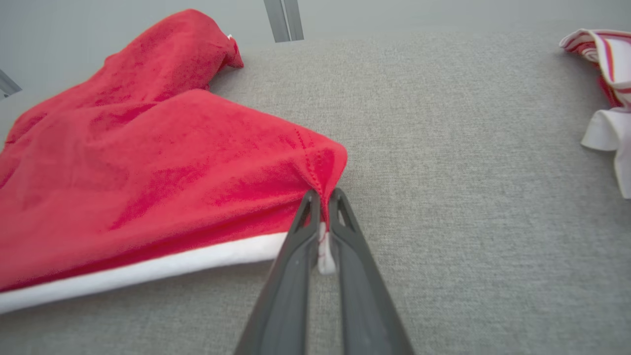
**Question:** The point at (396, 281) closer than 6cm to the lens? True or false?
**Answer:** False.

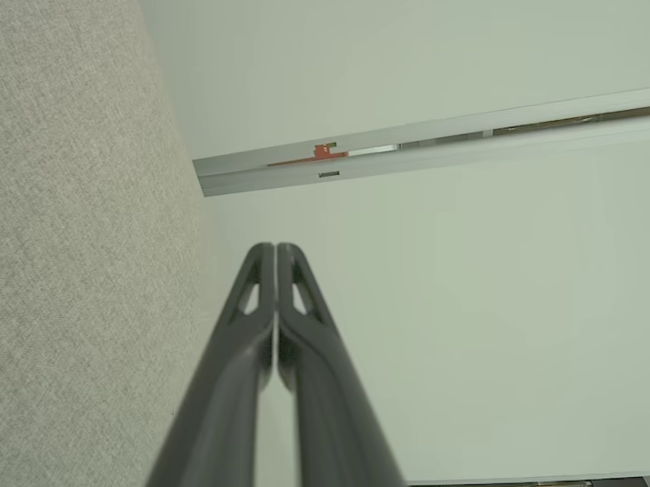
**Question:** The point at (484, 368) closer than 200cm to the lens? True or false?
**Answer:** True.

